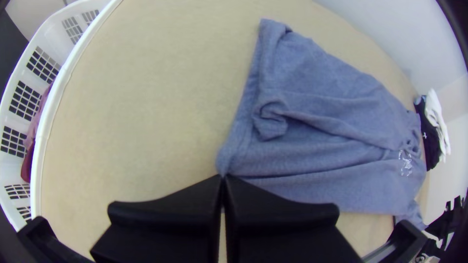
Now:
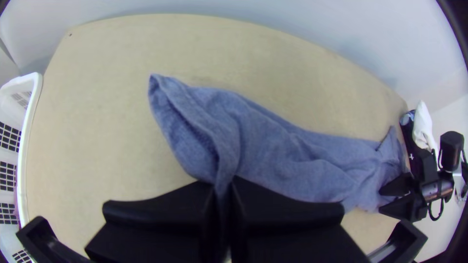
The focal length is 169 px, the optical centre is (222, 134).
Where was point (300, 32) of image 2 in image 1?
[334, 11]
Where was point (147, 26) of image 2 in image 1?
out of view
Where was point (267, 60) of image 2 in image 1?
[315, 16]
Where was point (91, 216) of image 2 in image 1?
[173, 72]
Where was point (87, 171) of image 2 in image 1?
[180, 39]
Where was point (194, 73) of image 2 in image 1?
[271, 8]
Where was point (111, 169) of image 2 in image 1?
[209, 39]
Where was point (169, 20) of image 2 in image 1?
out of view
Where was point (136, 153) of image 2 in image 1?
[234, 33]
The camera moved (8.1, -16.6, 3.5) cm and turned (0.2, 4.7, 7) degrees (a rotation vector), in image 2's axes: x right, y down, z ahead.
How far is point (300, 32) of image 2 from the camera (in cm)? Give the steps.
Same point in image 1: (334, 11)
Lens distortion: too large to triangulate
Depth by eye ≈ 29.9 cm
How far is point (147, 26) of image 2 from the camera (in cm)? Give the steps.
Same point in image 1: out of view, so can't triangulate
Depth by eye ≈ 22.2 cm
